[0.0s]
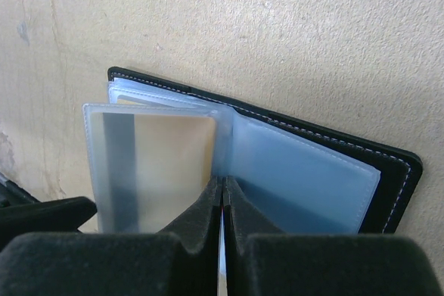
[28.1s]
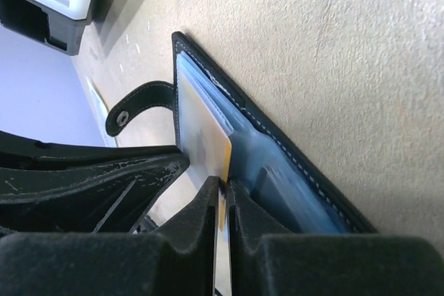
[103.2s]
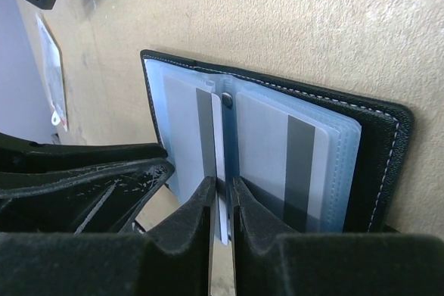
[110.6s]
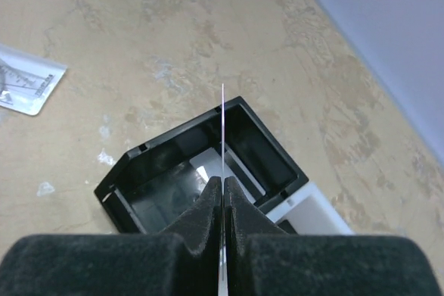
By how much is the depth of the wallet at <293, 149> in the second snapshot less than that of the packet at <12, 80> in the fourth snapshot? 10.0 inches.
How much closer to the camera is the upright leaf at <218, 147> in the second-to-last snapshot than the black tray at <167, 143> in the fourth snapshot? 6.1 inches.
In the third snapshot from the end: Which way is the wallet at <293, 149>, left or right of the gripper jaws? Right.
